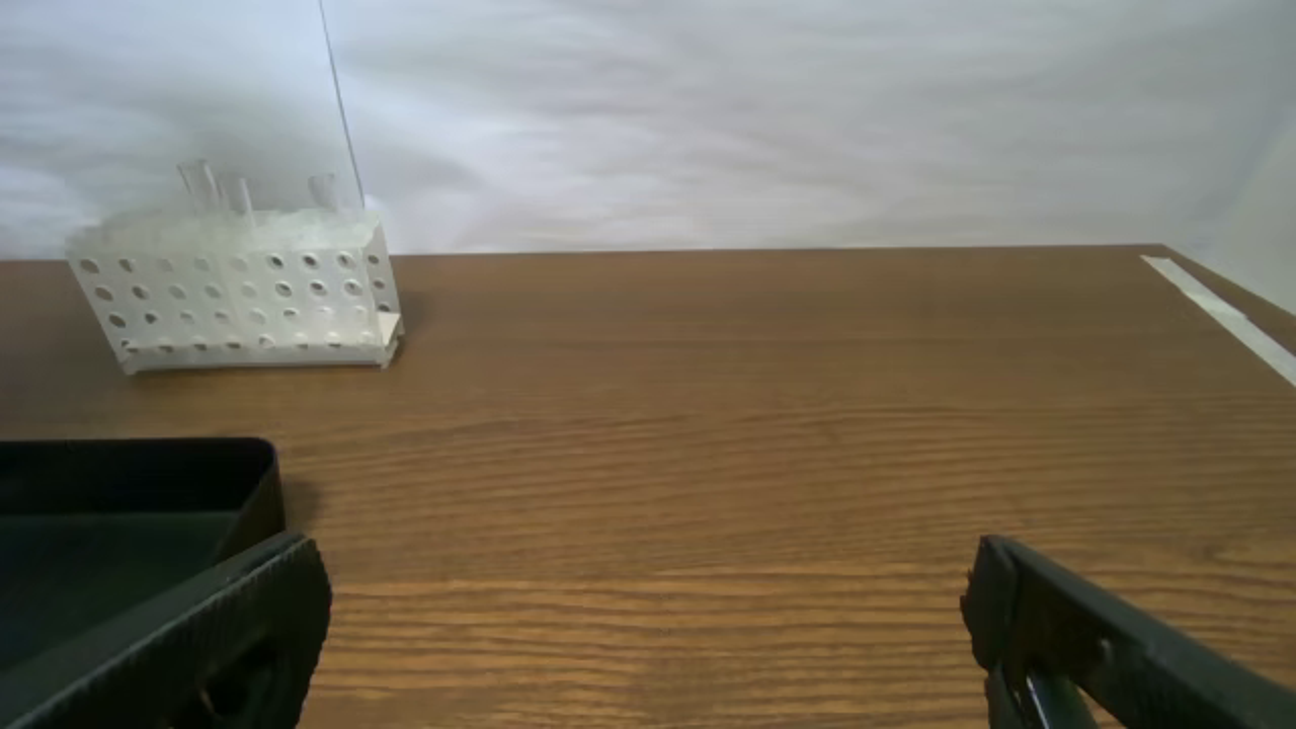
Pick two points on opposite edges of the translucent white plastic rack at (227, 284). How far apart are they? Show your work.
Physical size ≈ 18.9 cm
Edge pixels: (74, 271), (388, 261)
Size in the image = √((388 - 74)² + (271 - 261)²) = 314 px
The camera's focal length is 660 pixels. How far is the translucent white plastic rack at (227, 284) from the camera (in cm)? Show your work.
Distance = focal length · physical size / size in the image = 660 · 18.9 / 314 = 39.7 cm
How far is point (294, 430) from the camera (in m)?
0.393
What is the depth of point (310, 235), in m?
0.416
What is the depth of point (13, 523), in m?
0.323
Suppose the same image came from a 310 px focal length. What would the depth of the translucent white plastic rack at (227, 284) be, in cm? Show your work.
Distance = focal length · physical size / size in the image = 310 · 18.9 / 314 = 18.7 cm
